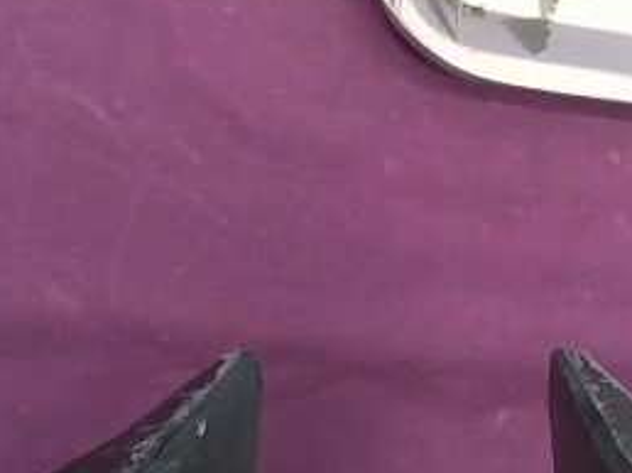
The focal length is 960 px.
**Tell me the distance between the camera and point (x=586, y=256). Answer in centimeters. Just the number.**
22

**Please tell me the depth of point (x=243, y=295) as seen from the camera. Answer in centimeters. Just the number.**
21

**At what distance from the camera does point (x=158, y=15) appear in centimeters? Just the number.**
21

**What's the depth of point (x=199, y=226) in this frame in centimeters? Just the number.**
21

**Under 30 cm from the camera, point (x=128, y=74)? (Y/N)**
Y

**Report the depth value at point (x=361, y=430). Answer in centimeters. Just the number.**
21

**Quick check: how far is point (x=243, y=295) from point (x=158, y=15) in centimeters? Just the number.**
6

**Could you check if point (x=410, y=50) is closer to the camera than 50 cm? (Y/N)**
Y

